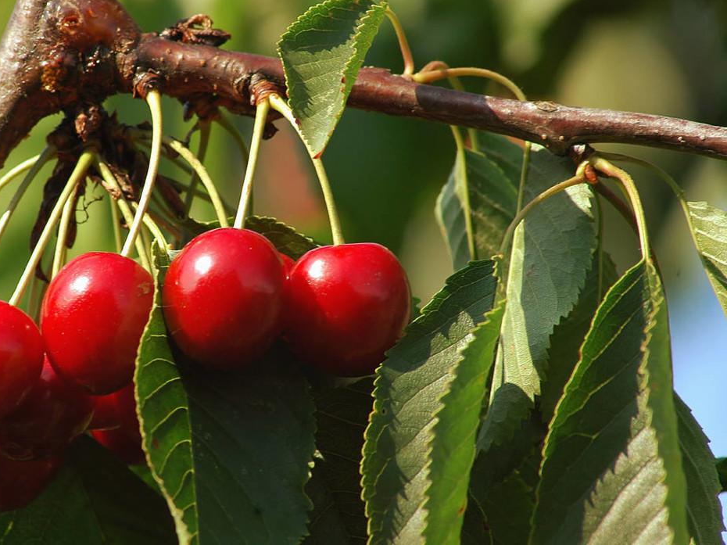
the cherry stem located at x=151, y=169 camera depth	27.3cm
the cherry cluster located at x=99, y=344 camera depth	25.3cm
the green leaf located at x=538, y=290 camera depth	29.4cm
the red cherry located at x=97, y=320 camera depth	25.3cm
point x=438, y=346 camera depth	25.7cm
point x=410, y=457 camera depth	24.5cm
